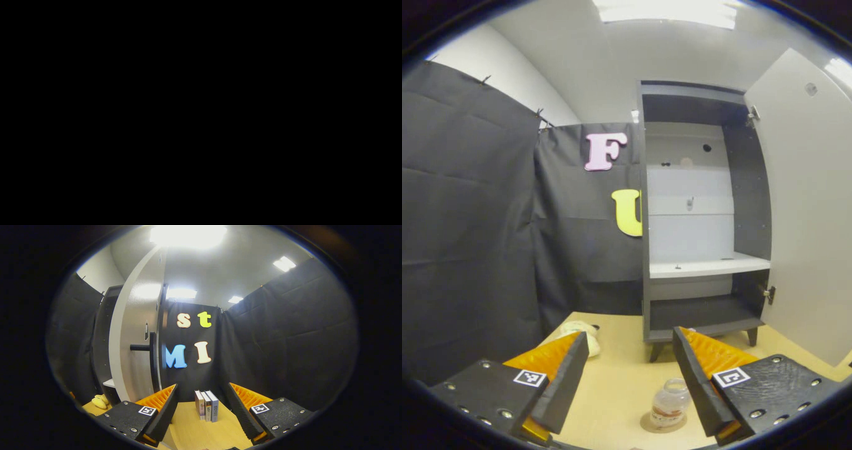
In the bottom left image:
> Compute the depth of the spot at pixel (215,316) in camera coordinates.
1.511 m from the camera.
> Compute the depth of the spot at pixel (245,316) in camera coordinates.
1.002 m from the camera.
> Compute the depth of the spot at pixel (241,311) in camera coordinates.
1.081 m from the camera.
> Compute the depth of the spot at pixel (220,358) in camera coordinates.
1.204 m from the camera.
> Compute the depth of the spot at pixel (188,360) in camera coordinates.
1.118 m from the camera.
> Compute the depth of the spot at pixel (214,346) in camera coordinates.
1.277 m from the camera.
